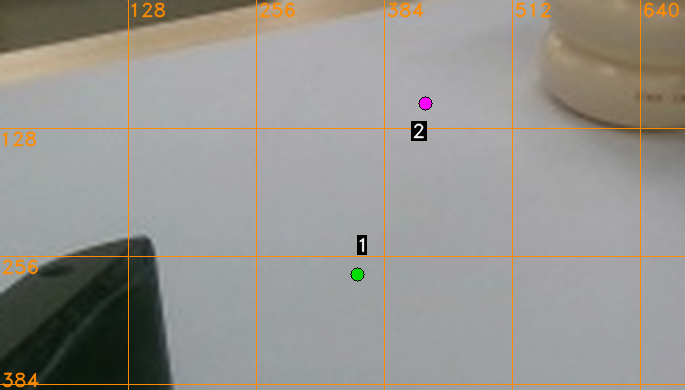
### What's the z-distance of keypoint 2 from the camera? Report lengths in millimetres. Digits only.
406

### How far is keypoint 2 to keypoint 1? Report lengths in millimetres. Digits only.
144

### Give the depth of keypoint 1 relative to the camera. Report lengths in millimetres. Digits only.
287

